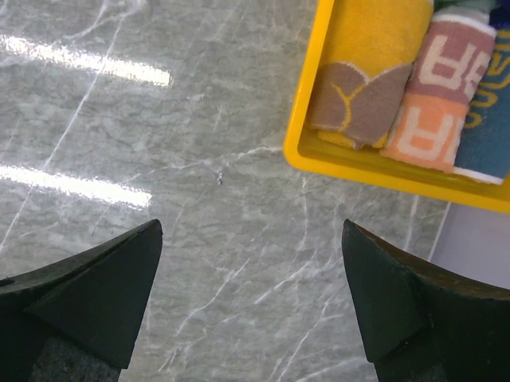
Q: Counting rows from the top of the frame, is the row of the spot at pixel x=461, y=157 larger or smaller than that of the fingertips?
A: Smaller.
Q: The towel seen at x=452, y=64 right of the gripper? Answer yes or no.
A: Yes.
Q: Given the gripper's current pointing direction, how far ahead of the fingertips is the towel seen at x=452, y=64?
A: 16.8 centimeters.
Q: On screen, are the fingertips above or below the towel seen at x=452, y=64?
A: Below.
